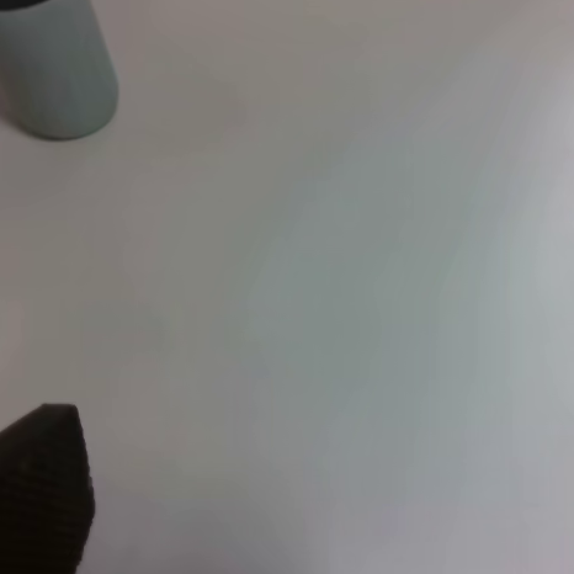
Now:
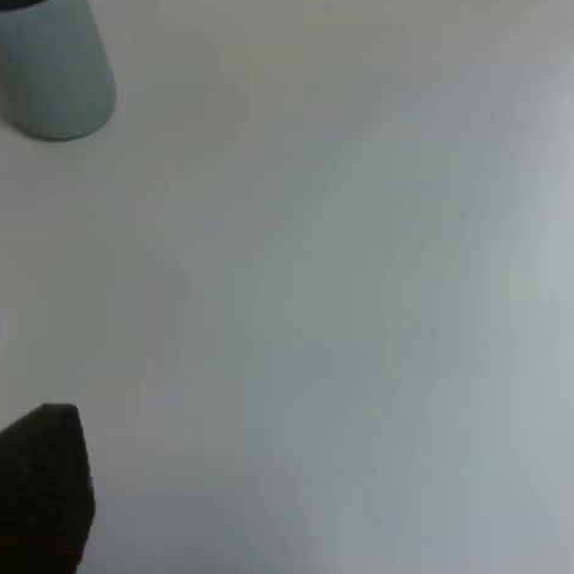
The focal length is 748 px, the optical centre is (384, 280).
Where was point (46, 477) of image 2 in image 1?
on the gripper
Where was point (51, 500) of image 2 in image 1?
on the gripper
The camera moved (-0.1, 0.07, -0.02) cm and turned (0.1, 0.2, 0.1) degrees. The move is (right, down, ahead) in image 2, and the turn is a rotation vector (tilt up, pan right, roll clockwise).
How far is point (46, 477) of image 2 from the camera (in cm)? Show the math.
Same point in image 1: it moves with the camera, so can't triangulate
Estimated depth ≈ 10.5 cm
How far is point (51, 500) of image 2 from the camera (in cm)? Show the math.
Same point in image 1: it moves with the camera, so can't triangulate
Estimated depth ≈ 10.6 cm
